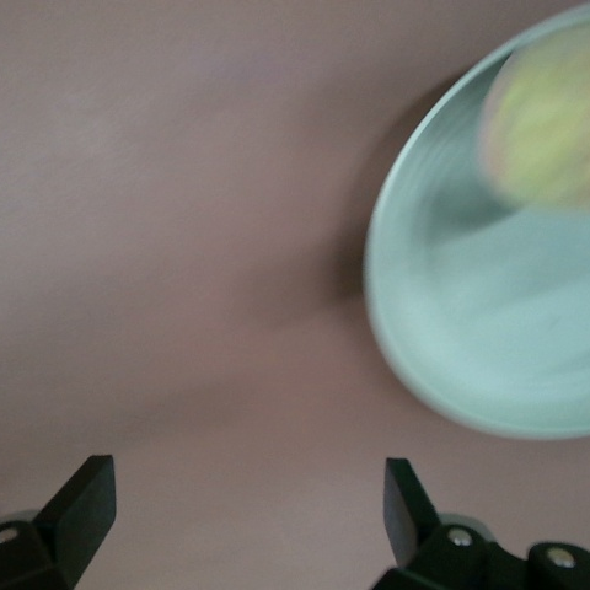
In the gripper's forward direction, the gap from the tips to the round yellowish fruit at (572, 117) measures 2.3 centimetres.
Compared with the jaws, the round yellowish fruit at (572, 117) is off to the right.
